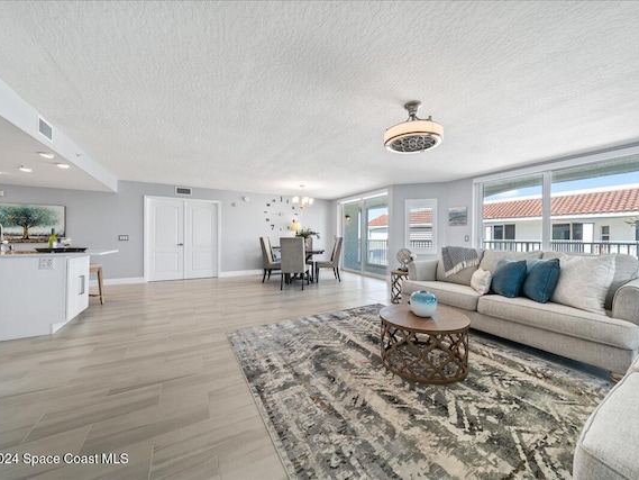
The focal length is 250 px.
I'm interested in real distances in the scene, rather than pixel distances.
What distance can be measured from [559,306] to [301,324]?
259 centimetres

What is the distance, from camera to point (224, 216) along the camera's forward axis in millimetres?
6870

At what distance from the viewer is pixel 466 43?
5.14 ft

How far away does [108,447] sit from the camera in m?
1.34

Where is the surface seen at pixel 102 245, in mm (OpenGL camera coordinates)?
(-4624, -119, -5754)

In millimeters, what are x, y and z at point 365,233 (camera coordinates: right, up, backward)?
(1373, 197, -7166)

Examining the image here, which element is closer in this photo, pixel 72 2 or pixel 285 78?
pixel 72 2

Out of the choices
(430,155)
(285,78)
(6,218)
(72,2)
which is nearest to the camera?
(72,2)

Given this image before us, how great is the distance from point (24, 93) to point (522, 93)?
4.35 metres

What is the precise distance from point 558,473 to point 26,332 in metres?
4.45

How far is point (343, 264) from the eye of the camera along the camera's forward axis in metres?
8.10

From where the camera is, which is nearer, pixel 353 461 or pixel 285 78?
pixel 353 461

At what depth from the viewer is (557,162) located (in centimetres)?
373

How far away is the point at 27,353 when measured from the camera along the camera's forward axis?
2439mm

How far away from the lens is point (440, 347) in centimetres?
183

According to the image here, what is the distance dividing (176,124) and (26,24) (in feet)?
4.40

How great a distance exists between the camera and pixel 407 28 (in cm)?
149

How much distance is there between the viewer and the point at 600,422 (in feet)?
2.60

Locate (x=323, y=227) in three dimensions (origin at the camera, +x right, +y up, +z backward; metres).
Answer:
(0.20, 0.40, -8.18)

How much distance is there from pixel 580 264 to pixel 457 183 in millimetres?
3466

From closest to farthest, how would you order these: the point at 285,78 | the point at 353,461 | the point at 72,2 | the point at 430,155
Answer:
the point at 353,461 < the point at 72,2 < the point at 285,78 < the point at 430,155

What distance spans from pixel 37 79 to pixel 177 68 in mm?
1189

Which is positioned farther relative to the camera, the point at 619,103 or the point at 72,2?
the point at 619,103
